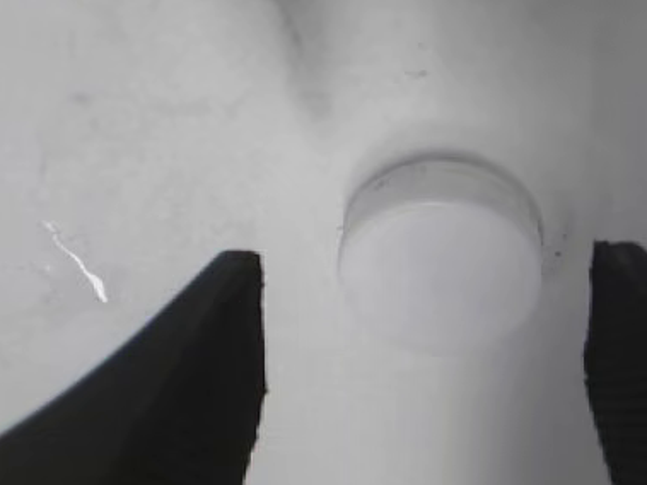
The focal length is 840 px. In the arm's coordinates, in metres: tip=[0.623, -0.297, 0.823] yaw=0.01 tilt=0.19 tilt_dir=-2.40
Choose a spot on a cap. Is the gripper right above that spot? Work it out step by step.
Cap: at (441, 253)
Going straight down, the gripper lands at: (451, 176)
Gap right in the picture ≈ -0.001 m
Gap up in the picture ≈ -0.014 m
Picture right, in the arm's axes = (cos(yaw), sin(yaw)) = (cos(0.01), sin(0.01)) = (1.000, 0.010)
Picture up, in the arm's axes = (-sin(yaw), cos(yaw)) = (-0.010, 1.000)
Move = gap right × picture right + gap up × picture up = -0.001 × (1.000, 0.010) + (-0.014) × (-0.010, 1.000) = (-0.001, -0.014) m
Goal = tip + move = (0.623, -0.297) + (-0.001, -0.014) = (0.622, -0.311) m
Length of the move = √((-0.001)² + (-0.014)²) = 0.014 m
Lined up (within 0.02 m)? 0.014 < 0.02, so yes
